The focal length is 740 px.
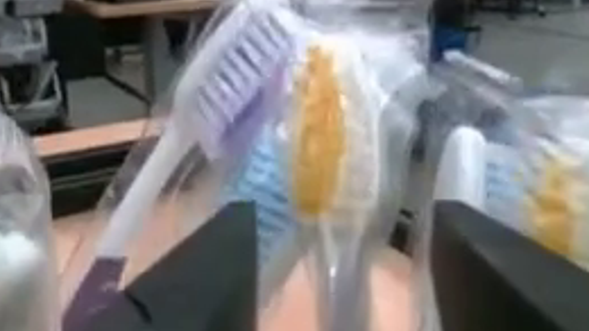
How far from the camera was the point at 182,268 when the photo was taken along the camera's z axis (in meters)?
0.081

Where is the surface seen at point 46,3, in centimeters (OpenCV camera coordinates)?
(-65.7, -42.8, 188.7)

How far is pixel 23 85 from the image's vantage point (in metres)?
1.993

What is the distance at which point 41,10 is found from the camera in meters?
1.892

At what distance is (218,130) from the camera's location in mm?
132

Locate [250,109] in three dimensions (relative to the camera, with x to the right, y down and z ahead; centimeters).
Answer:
(-0.8, -1.0, 12.9)

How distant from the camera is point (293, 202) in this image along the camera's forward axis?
117 millimetres

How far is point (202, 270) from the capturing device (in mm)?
80

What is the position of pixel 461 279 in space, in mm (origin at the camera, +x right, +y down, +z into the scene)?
(21, 14, 94)

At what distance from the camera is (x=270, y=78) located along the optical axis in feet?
0.416

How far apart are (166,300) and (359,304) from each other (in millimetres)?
50

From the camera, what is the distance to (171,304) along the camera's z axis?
0.072 metres

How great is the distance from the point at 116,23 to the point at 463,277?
2.204m

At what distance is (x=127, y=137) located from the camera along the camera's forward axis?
0.606m
